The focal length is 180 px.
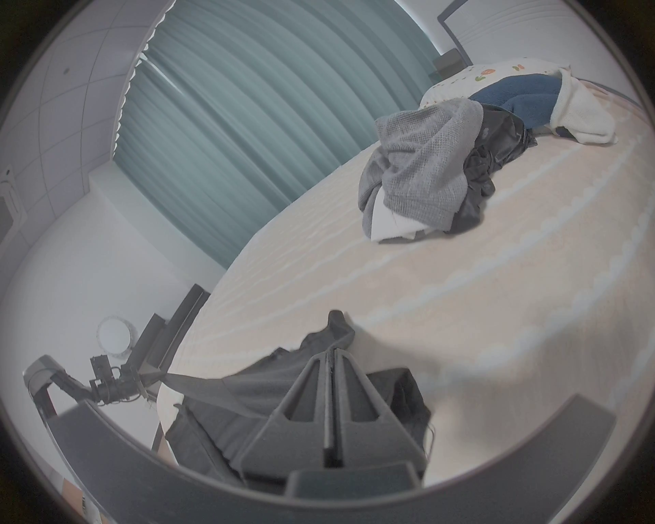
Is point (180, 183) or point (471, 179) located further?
point (180, 183)

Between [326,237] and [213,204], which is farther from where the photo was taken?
[213,204]

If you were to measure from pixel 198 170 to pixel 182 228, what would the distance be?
103.2 cm

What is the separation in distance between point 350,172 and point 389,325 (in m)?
0.726

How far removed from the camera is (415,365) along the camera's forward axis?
12.5cm

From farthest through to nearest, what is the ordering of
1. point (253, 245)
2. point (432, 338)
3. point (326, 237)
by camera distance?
point (253, 245) > point (326, 237) > point (432, 338)

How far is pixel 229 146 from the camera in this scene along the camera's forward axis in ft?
4.212

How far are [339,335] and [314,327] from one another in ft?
0.204

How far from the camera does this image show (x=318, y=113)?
105.1cm

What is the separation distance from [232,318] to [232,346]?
148 mm

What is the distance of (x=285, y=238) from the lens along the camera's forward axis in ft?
2.240

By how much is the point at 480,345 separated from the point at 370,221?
221 millimetres

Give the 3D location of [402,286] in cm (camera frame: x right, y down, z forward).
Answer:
(8.4, 2.7, 18.6)

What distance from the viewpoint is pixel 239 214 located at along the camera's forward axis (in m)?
1.787

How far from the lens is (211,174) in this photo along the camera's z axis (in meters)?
1.489

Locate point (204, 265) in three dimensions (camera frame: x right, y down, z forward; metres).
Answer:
(-1.793, 0.054, 2.280)

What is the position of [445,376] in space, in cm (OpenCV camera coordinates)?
(8.9, 8.5, 10.3)

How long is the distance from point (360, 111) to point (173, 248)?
8.812ft

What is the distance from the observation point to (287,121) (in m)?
1.114

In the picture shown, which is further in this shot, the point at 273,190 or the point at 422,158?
the point at 273,190

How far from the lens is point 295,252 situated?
49.1cm

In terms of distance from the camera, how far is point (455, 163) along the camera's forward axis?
0.515 ft

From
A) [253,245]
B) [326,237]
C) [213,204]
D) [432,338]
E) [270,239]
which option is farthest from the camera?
[213,204]
